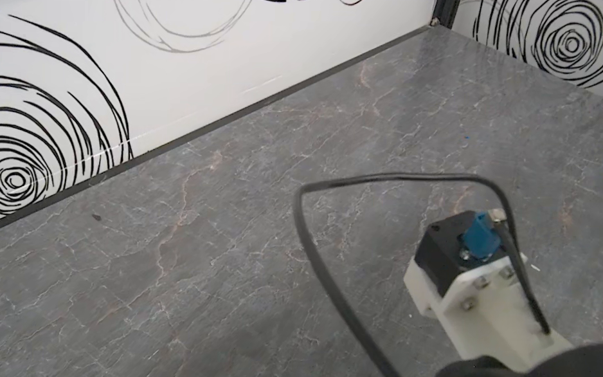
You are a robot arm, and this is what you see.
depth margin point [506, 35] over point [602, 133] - 20 centimeters
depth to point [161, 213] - 47 centimeters
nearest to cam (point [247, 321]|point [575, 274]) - Point [247, 321]
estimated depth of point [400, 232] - 48 centimeters
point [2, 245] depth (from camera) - 42 centimeters
